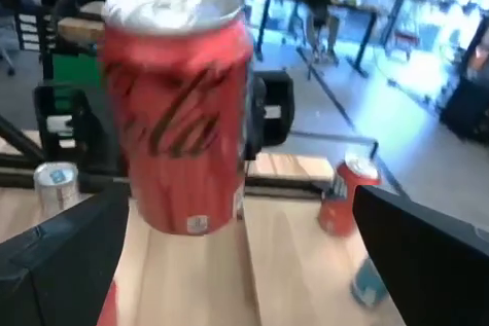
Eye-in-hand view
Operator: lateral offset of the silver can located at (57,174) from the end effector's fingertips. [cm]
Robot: Left 21.8 cm
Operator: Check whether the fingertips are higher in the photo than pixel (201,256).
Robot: Yes
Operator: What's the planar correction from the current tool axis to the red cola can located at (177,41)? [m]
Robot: Left 0.025 m, up 0.048 m
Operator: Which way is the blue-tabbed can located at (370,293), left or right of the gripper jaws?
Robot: Right
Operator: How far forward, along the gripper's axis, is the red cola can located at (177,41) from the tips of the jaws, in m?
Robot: About 0.028 m
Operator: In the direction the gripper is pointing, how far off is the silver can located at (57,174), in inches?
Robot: About 11.5 in
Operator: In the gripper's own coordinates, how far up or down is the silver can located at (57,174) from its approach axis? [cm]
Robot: Down 13.1 cm
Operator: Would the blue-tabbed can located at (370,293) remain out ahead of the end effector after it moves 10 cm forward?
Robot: Yes
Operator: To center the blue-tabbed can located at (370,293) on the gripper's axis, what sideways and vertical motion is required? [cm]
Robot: Right 17.9 cm, down 26.3 cm
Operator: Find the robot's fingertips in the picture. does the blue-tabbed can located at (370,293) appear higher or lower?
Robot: Lower
